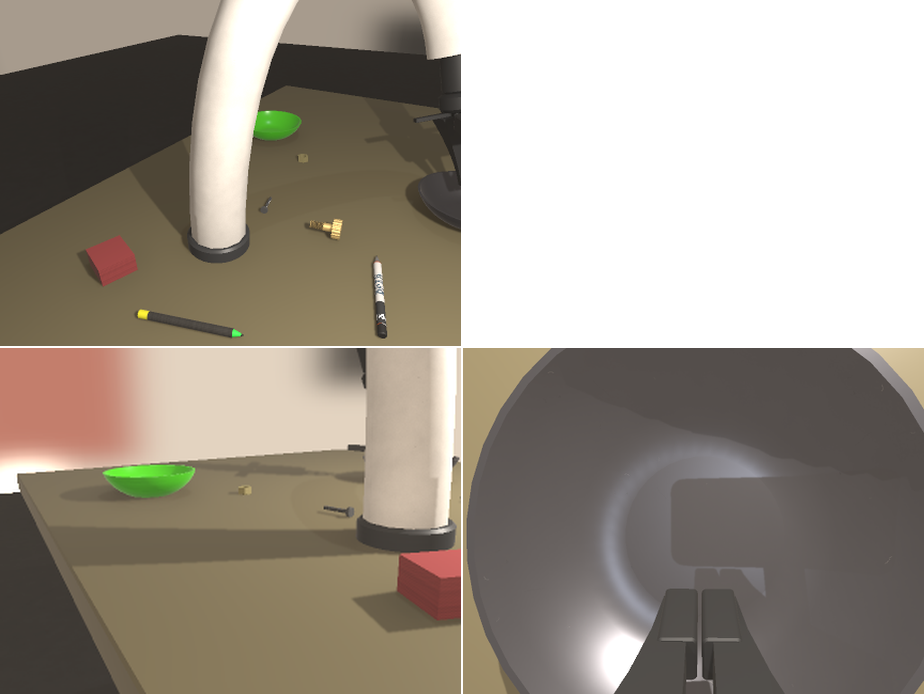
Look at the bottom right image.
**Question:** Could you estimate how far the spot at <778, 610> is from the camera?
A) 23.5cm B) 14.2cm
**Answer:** B) 14.2cm

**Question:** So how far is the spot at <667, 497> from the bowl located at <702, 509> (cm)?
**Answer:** 1.6cm

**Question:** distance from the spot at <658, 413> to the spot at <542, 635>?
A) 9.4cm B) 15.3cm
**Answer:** A) 9.4cm

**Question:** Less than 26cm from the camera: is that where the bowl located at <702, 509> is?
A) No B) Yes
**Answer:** B) Yes

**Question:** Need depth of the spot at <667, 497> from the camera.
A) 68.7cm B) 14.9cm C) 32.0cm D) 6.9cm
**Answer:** B) 14.9cm

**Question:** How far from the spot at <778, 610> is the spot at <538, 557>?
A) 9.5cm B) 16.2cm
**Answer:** A) 9.5cm

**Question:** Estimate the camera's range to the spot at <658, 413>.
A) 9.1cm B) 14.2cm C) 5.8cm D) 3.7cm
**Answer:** B) 14.2cm

